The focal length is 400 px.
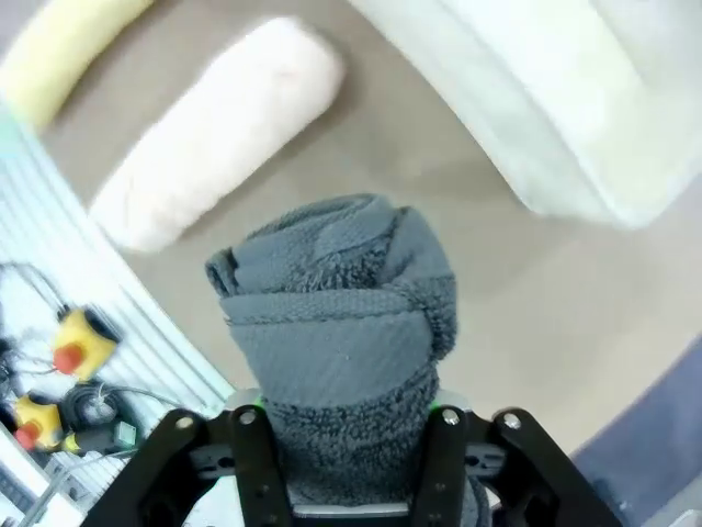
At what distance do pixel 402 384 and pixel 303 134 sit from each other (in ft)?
0.866

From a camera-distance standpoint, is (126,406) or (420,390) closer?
(420,390)

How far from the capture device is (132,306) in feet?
1.612

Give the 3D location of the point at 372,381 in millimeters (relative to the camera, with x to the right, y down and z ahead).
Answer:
(5, 26, 93)

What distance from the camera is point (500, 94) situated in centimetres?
22.0

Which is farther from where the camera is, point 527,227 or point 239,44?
point 527,227

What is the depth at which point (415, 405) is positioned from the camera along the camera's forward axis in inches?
3.86

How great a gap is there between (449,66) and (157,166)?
0.215 meters

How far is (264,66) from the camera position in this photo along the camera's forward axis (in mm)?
234

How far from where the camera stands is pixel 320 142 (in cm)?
31.4

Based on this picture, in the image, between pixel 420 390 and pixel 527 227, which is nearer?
pixel 420 390

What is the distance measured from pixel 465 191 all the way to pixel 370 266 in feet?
0.847

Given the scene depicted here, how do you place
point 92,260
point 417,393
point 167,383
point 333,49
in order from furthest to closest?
point 167,383
point 92,260
point 333,49
point 417,393

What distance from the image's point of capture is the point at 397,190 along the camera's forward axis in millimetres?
326

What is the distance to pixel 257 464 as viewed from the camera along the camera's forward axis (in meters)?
0.083

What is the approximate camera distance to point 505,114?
0.238 meters

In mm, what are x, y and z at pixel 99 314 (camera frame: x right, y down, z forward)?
(-363, 62, 491)

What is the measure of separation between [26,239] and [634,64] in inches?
31.95

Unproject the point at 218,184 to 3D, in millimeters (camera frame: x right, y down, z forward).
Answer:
(-94, -61, 267)

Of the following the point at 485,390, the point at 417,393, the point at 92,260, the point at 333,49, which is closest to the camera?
the point at 417,393

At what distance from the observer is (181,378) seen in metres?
0.518

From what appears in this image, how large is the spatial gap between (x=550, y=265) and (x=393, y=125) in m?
0.194

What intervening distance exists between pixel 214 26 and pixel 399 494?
1.172 ft
